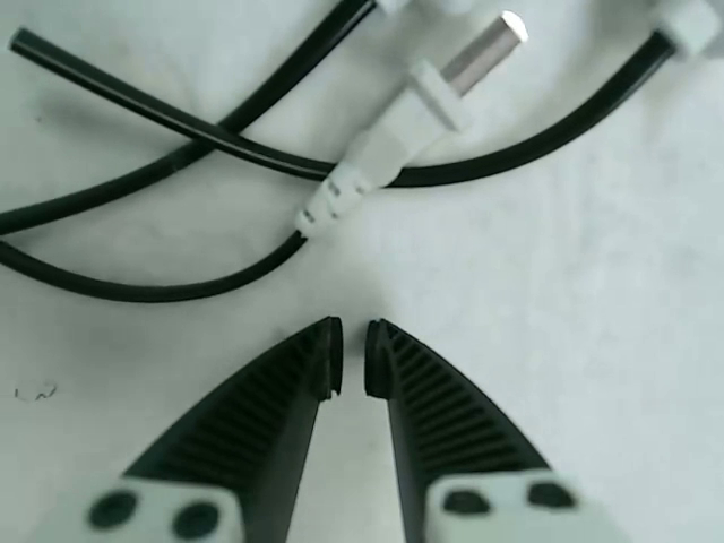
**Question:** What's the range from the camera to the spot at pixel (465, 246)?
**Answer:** around 11.5 cm

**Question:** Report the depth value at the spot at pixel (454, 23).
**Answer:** around 10.1 cm

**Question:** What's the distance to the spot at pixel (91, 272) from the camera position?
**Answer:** around 11.5 cm

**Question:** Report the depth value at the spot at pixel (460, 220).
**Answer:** around 11.4 cm

